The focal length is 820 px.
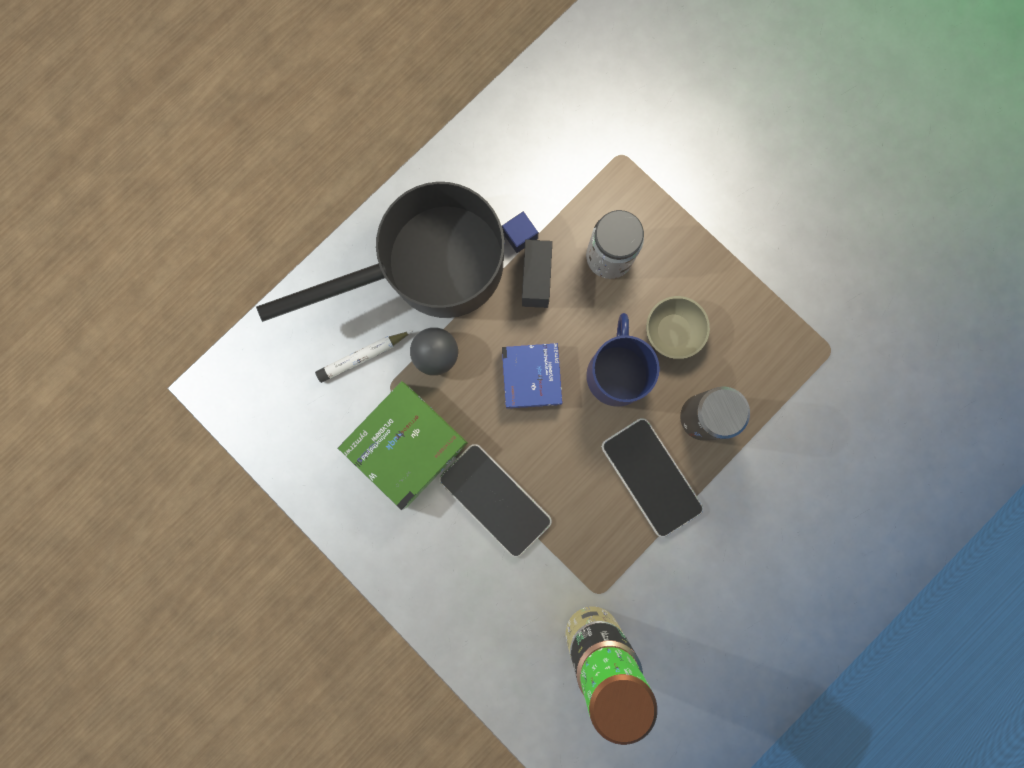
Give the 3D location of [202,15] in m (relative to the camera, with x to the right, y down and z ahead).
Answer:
(-0.782, -0.931, 2.063)

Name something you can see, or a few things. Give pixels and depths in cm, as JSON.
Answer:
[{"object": "ball", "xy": [434, 351], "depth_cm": 109.3}, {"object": "phone", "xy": [495, 500], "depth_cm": 113.2}]

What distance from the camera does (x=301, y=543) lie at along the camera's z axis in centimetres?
194.2

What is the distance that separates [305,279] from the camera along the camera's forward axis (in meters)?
1.17

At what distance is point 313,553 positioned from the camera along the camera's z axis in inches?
76.34

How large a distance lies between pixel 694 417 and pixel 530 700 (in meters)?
0.45

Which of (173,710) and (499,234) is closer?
(499,234)

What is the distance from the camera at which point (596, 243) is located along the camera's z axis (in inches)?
41.63

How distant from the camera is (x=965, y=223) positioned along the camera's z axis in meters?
1.17

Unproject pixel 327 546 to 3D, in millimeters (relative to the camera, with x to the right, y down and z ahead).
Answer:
(-257, 227, 1139)

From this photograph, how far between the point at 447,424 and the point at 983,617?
0.70m

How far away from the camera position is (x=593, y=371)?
105.8 centimetres

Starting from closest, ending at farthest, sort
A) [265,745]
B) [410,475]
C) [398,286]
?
[410,475] < [398,286] < [265,745]

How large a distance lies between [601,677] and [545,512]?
0.35 meters

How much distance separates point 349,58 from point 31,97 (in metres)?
0.80

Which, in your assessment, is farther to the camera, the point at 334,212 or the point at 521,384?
the point at 334,212

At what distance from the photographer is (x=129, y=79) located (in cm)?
205.0

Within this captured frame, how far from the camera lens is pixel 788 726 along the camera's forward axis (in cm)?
111.0
